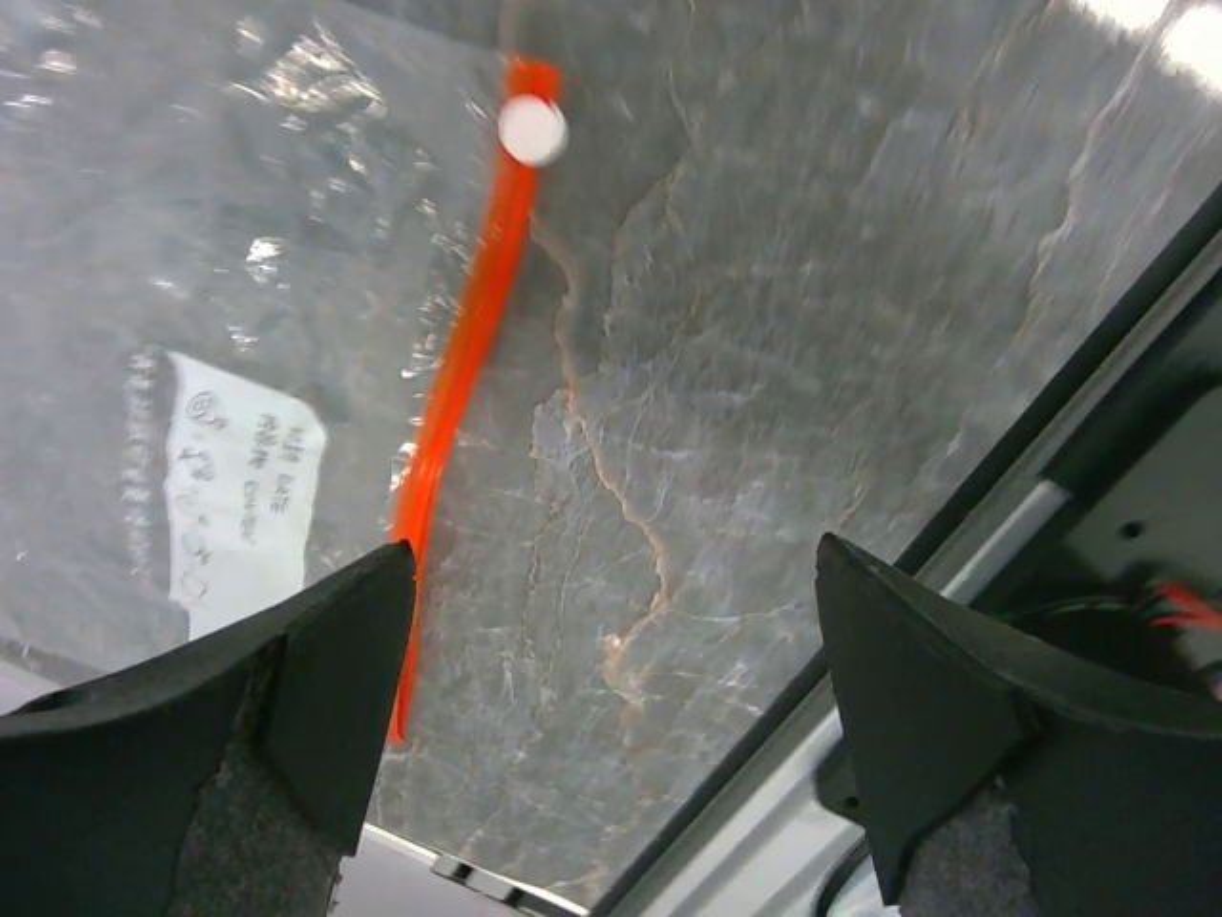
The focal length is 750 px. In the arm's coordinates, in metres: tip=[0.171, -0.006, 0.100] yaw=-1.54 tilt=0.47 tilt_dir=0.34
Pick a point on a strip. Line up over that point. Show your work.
Strip: pixel (531, 77)
Spot straight below the gripper: (662, 397)
Error right in the image ≈ -0.036 m
Error up in the image ≈ 0.089 m
Image right, in the arm's axes = (cos(yaw), sin(yaw)) = (cos(-1.54), sin(-1.54)) = (0.031, -1.000)
Image up, in the arm's axes = (-sin(yaw), cos(yaw)) = (1.000, 0.031)
Move = error right × image right + error up × image up = -0.036 × (0.031, -1.000) + 0.089 × (1.000, 0.031) = (0.088, 0.039) m
Target = tip + move = (0.171, -0.006) + (0.088, 0.039) = (0.259, 0.033) m
Distance to move = √(0.088² + 0.039²) = 0.096 m
Lined up to begin with (within 0.02 m)? 0.096 ≥ 0.02, so no
